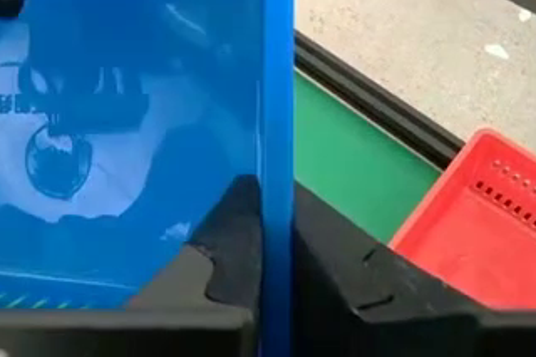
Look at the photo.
How far ahead of the fingertips, along the gripper's axis, is the red basket at (533, 230) (inches)? Just the number. 8.6
In image space from the wrist cam, does the gripper go up or down toward the red basket at (533, 230)? down
Is the red basket at (533, 230) leftward or rightward of the gripper? right
